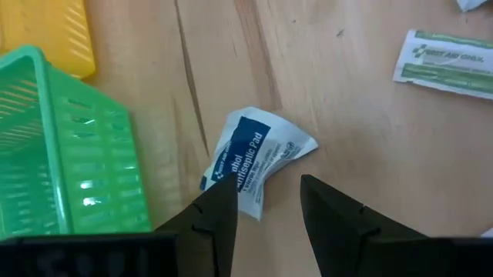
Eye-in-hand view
Operator: If some code reports x(the green-printed strip) < x(the crumpled blue-printed packet at [255, 159]) for this photo, which way across the image, left or right, does its x-axis run?
Robot: left
Operator: Trimming the picture strip by strip from its top, does the green-printed strip survive longer than the crumpled blue-printed packet at [255, 159]?
Robot: no
Operator: As the camera sees it, on which side, left or right, is the crumpled blue-printed packet at [255, 159] free to be touched without a sideways swipe also catching the green-printed strip?
Robot: left
Operator: For the slowest grab of the green bin at [54, 154], should the gripper parked at the left or right edge of the picture be used?
Robot: right
Operator: Splitting the image down the middle and listing items per half, on which half's list, left or right, does the green bin at [54, 154] appear?
Robot: left
